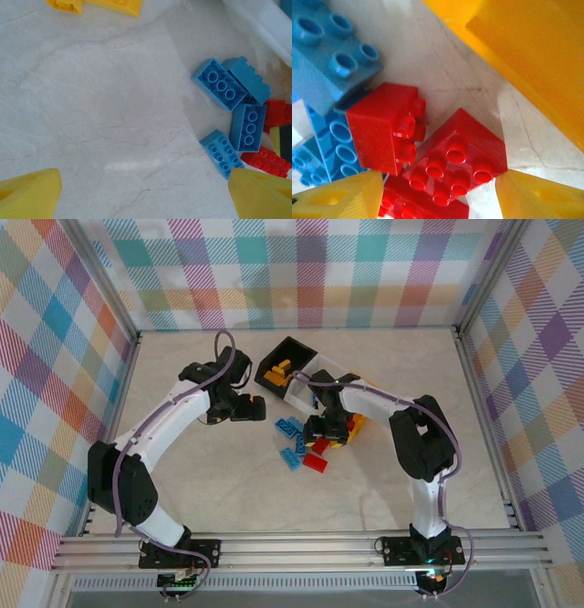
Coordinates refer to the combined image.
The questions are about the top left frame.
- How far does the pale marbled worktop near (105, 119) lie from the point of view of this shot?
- 0.229 meters.
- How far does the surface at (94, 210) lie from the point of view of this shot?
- 0.251 meters.
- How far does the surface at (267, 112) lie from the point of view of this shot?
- 0.224 meters.
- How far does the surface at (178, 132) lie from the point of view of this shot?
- 0.244 meters.
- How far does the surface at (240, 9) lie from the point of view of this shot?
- 0.195 meters.
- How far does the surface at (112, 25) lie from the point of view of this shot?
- 0.210 meters.
